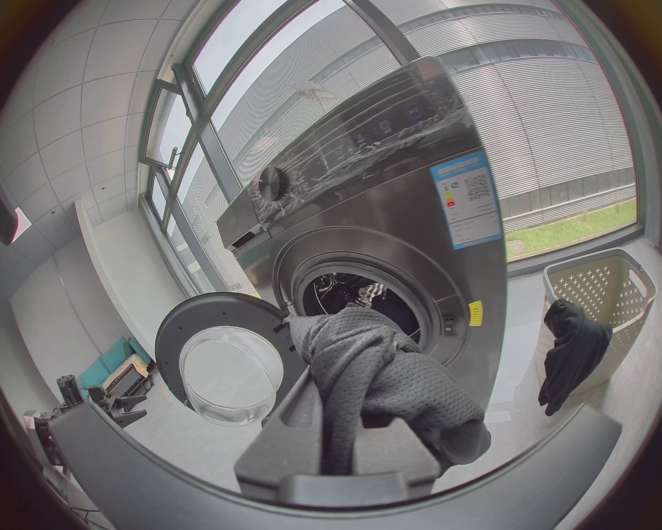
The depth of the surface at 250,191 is 33.1 cm.
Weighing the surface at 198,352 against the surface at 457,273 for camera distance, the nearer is the surface at 457,273.
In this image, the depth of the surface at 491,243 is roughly 18.2 cm.
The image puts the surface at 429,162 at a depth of 17.5 cm.
